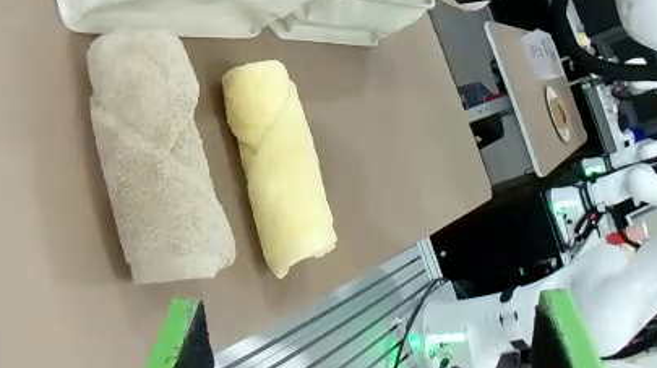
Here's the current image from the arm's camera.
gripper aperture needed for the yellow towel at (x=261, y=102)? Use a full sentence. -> A grasp on the yellow towel at (x=261, y=102) requires a jaw opening of about 73 mm.
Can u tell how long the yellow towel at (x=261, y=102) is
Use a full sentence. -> From one end to the other, the yellow towel at (x=261, y=102) is roughly 204 mm.
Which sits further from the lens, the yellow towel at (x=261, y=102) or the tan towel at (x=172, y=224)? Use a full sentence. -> Comparing how far the tan towel at (x=172, y=224) and the yellow towel at (x=261, y=102) are from the camera, the farther is the yellow towel.
